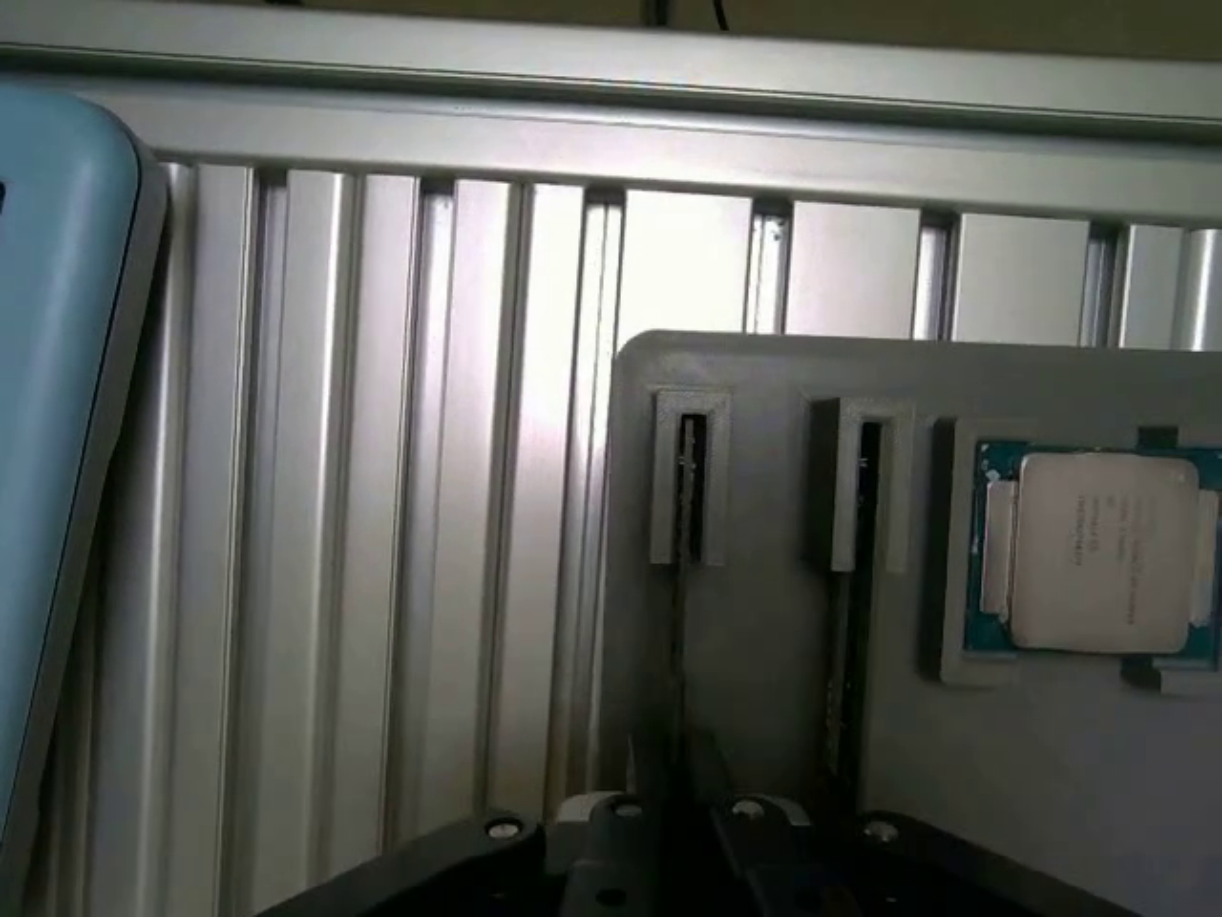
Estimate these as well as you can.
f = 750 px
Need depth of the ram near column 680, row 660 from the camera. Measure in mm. approx. 172 millimeters
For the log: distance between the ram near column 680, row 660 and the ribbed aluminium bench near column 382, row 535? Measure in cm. approx. 8 centimeters
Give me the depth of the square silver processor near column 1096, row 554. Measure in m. approx. 0.16 meters
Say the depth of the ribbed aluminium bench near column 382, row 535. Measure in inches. approx. 7 inches
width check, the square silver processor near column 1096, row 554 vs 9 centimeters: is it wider nope
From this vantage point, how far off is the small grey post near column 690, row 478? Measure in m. approx. 0.15 meters
